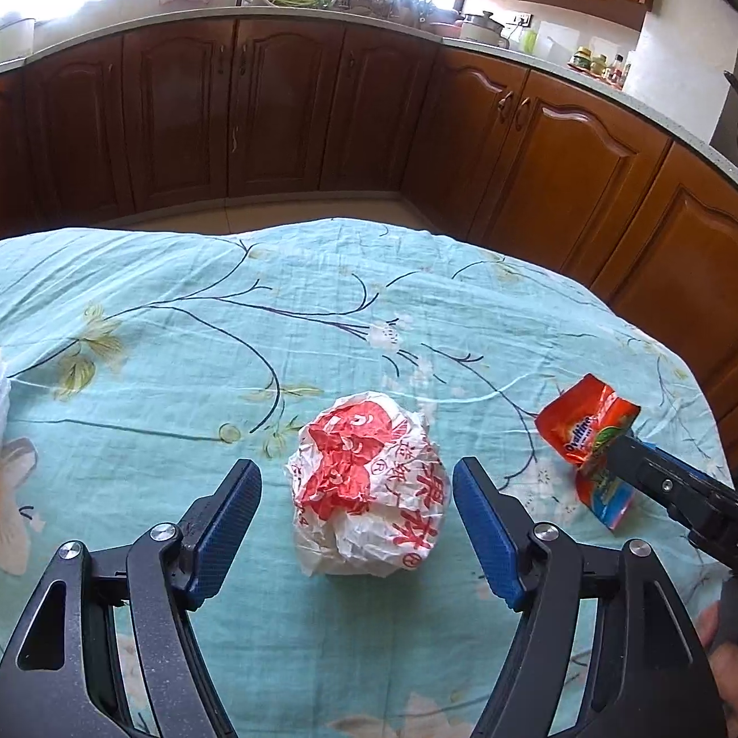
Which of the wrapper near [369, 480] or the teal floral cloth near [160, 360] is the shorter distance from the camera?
The wrapper
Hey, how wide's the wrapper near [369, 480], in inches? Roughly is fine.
Roughly 2 in
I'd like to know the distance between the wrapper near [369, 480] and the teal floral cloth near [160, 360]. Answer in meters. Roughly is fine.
Roughly 0.13 m
